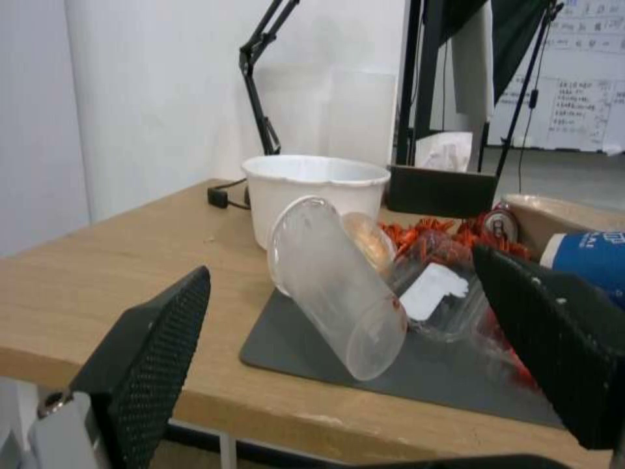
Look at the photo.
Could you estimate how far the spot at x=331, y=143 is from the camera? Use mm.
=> 780 mm
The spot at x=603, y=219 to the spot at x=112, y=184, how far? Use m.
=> 1.147 m
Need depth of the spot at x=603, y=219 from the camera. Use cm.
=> 46.6 cm
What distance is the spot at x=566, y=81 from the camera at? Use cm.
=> 220.0 cm
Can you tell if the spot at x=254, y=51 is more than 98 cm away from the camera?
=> No
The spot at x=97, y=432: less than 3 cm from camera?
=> No
